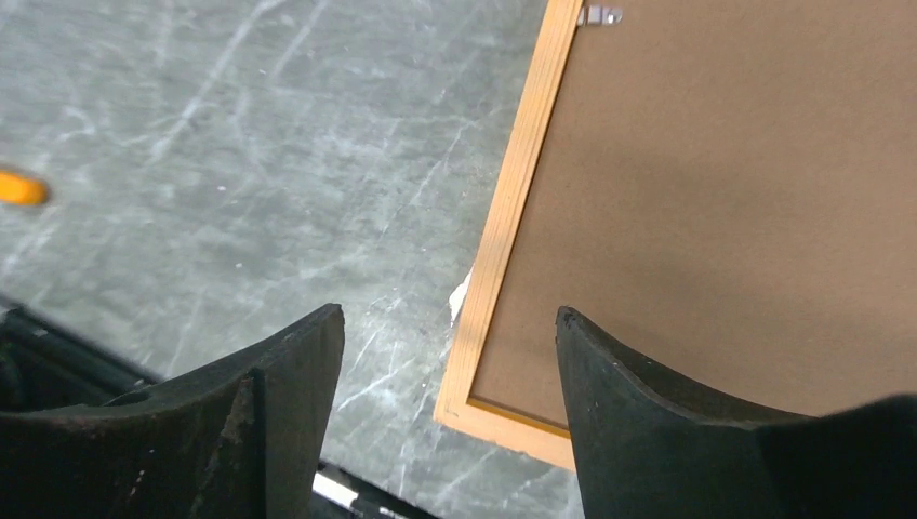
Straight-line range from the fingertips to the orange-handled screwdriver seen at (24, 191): 28.7 centimeters.
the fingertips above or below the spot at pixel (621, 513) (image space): Above.
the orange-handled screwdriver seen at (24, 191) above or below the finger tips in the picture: Above.
